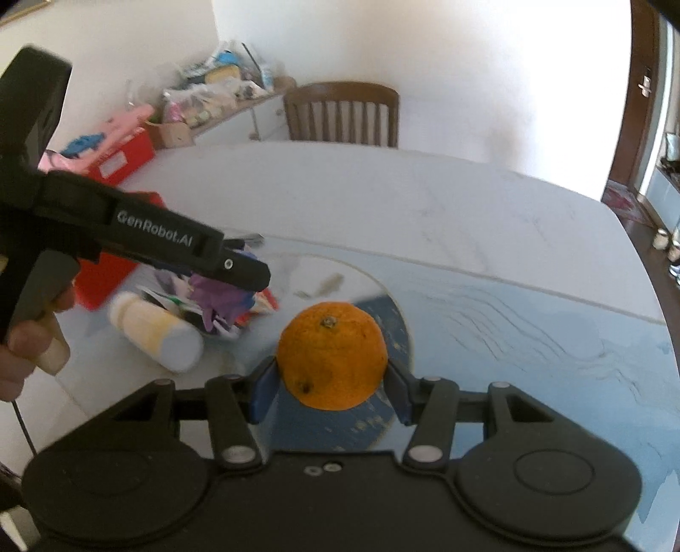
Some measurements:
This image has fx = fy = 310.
the wooden chair at (342,113) ↔ the surface at (342,130) distance: 7.1 cm
range to the wooden chair at (342,113): 106.0 cm
the marble table at (383,200) distance from lens: 41.3 cm
depth to the surface at (433,217): 37.7 cm
depth order the surface at (241,364) vs the surface at (431,228) - farther: The surface at (431,228)
distance camera to the surface at (278,62): 102.5 cm
depth to the surface at (500,160): 99.8 cm
